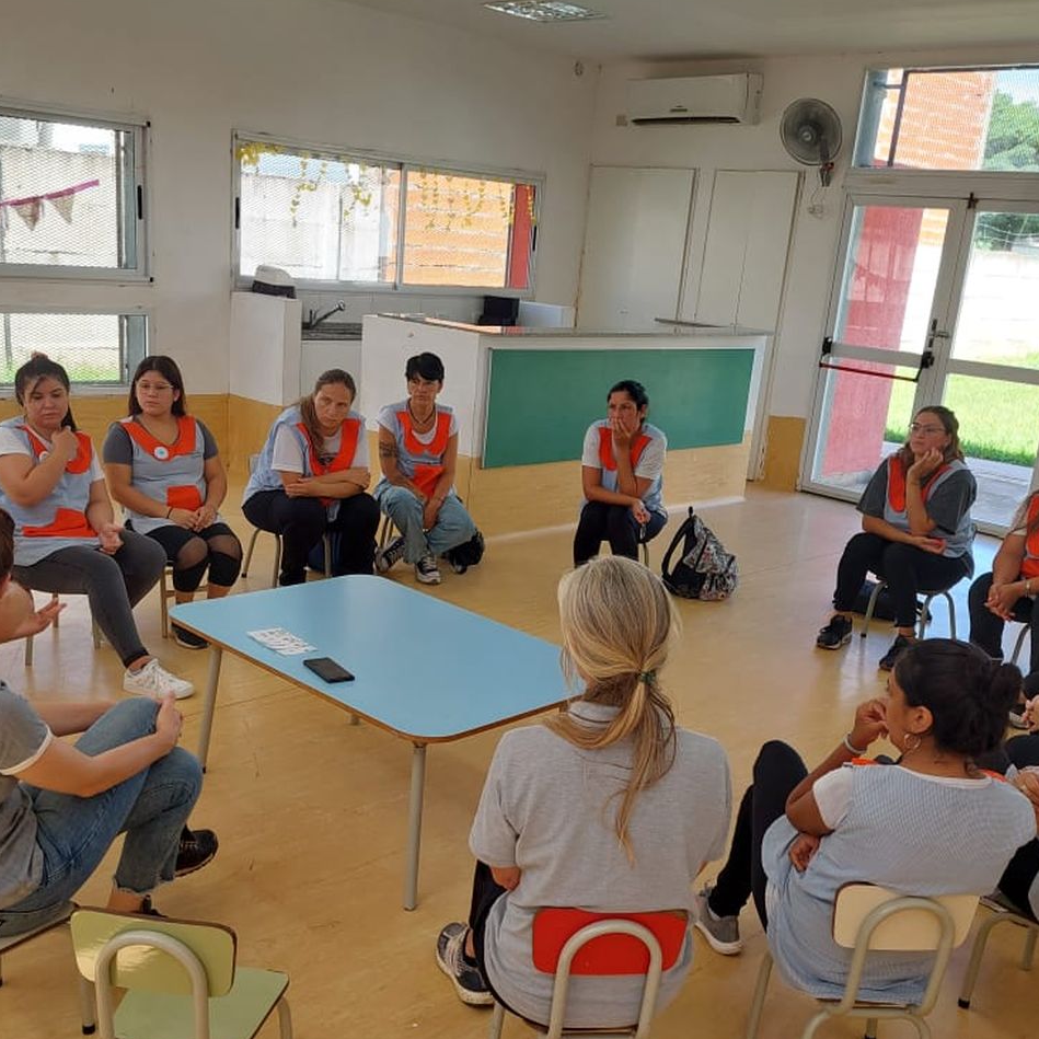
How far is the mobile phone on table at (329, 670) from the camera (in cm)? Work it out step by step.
Endpoints: (303, 660), (354, 679)
Real span ≈ 13.6 cm
Span in pixels = √((354 - 303)² + (679 - 660)²) = 54 px
Focal length ≈ 1130 px
Distance from the camera = focal length · real span / span in pixels = 1130 · 13.6 / 54 = 284.6 cm
